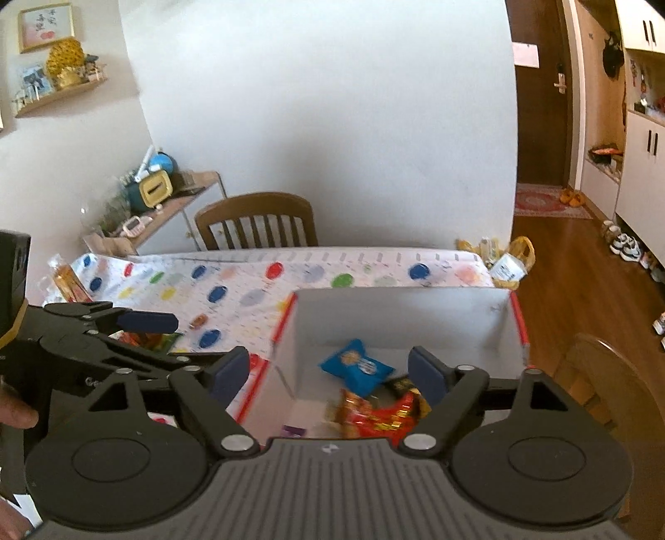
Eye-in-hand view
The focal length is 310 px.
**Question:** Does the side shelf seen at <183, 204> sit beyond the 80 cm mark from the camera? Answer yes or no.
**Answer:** yes

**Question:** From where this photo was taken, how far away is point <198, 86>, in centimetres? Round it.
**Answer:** 105 cm

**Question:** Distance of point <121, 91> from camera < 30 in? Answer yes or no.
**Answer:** no

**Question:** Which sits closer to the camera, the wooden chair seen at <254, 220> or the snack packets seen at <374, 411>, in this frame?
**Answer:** the snack packets

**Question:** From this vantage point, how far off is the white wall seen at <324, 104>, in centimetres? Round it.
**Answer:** 102 cm

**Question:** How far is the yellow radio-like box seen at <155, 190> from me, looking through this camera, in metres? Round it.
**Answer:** 1.11 m

